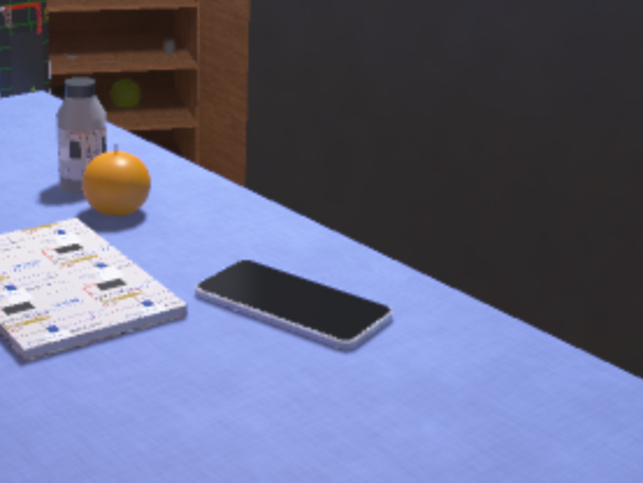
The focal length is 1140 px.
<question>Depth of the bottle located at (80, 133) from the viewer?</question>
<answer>43.8in</answer>
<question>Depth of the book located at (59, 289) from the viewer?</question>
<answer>36.4in</answer>
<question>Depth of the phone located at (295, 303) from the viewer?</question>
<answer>36.5in</answer>
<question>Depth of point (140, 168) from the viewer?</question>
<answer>42.2in</answer>
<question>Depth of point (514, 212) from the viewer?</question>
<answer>54.6in</answer>
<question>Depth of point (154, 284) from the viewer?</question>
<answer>37.0in</answer>
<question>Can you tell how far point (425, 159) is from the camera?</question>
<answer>58.1in</answer>
